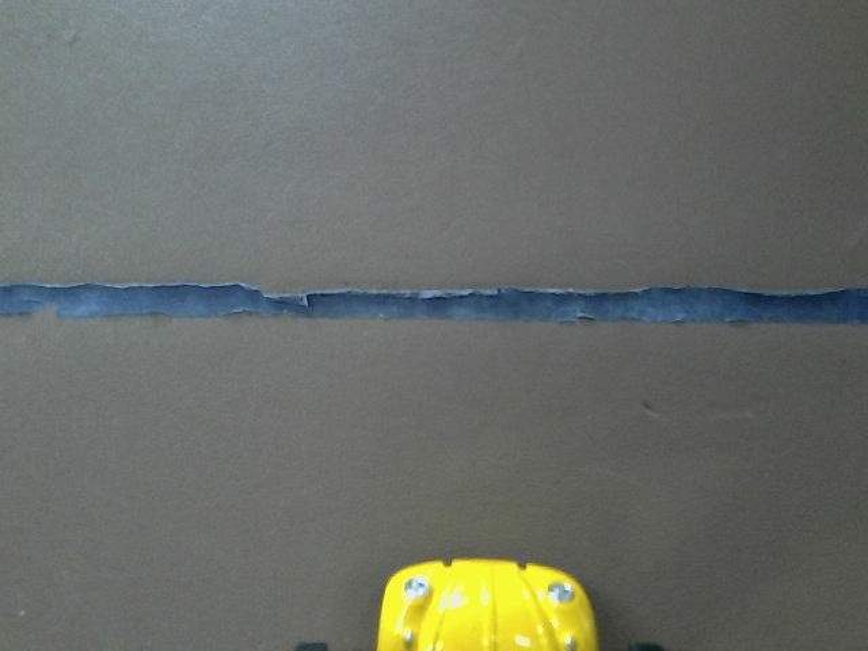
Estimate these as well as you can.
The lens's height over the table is 164 millimeters.
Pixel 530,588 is 16 millimeters above the table.
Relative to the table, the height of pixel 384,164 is 0 millimeters.
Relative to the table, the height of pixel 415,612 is 18 millimeters.
